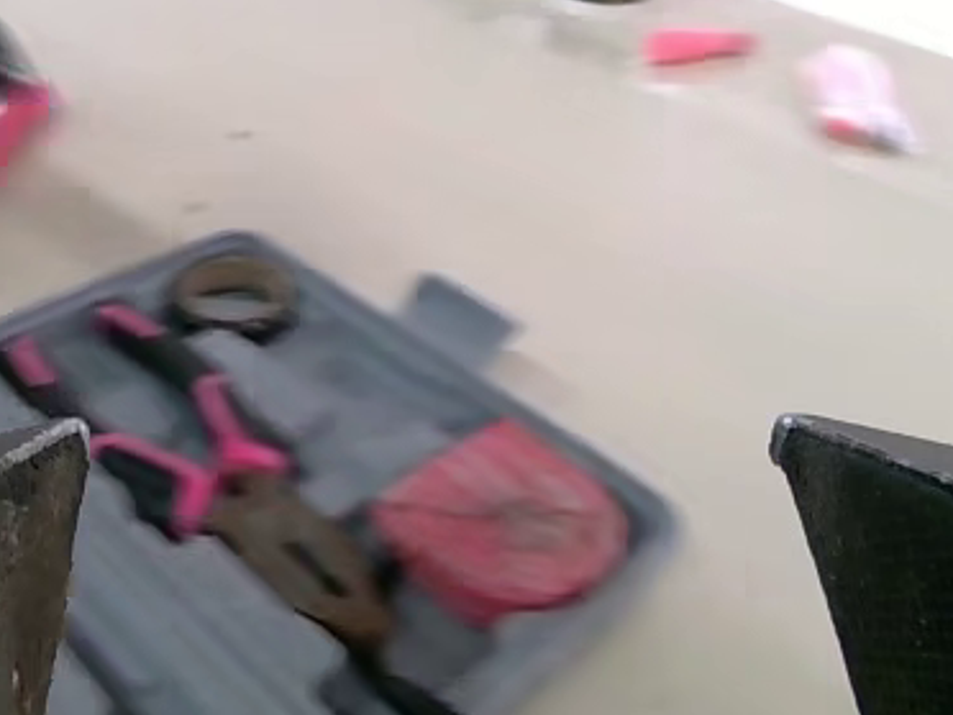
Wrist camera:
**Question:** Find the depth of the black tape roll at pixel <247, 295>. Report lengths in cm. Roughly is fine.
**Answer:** 35 centimetres

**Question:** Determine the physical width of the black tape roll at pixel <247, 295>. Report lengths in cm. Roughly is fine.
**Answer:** 4 centimetres

